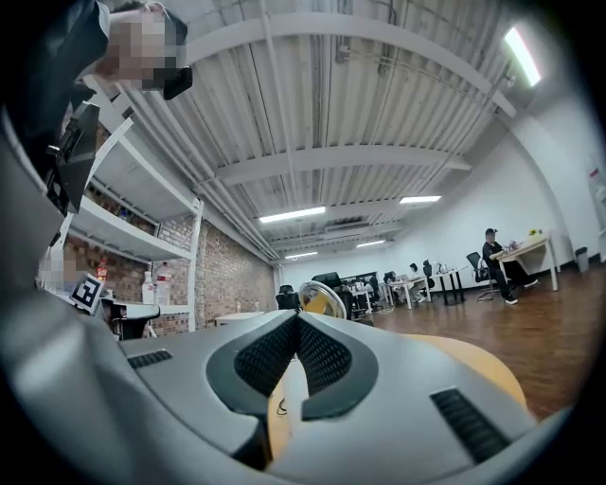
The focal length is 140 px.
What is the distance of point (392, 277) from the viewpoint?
4015 mm

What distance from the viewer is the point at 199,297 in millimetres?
1640

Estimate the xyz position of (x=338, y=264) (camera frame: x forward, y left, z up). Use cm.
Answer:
(443.6, -118.1, -75.1)

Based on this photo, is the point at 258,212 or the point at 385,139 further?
the point at 258,212

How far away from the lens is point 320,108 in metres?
1.299

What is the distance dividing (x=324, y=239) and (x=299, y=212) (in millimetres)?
2047

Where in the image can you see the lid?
(322, 301)

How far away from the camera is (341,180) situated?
2.511 m

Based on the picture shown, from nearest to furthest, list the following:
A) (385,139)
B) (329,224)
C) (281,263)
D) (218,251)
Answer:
1. (385,139)
2. (218,251)
3. (329,224)
4. (281,263)

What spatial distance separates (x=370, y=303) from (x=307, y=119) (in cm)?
453.0

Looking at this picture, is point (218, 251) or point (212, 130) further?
point (218, 251)

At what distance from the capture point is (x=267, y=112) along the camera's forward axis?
1277 mm

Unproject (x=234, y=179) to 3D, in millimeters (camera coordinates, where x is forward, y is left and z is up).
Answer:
(1771, 918, 846)

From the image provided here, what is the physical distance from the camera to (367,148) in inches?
70.69

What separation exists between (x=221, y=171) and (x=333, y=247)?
3716 mm

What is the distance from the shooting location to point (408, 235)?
13.055 ft

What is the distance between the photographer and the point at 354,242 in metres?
4.515

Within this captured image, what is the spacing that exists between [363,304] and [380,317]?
0.895m
